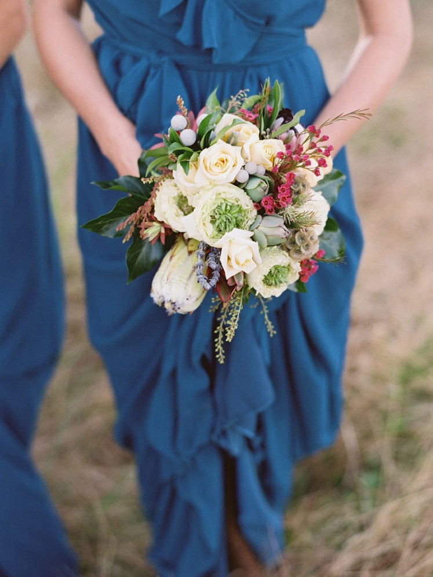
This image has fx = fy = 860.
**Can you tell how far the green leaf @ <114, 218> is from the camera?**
1006 mm or so.

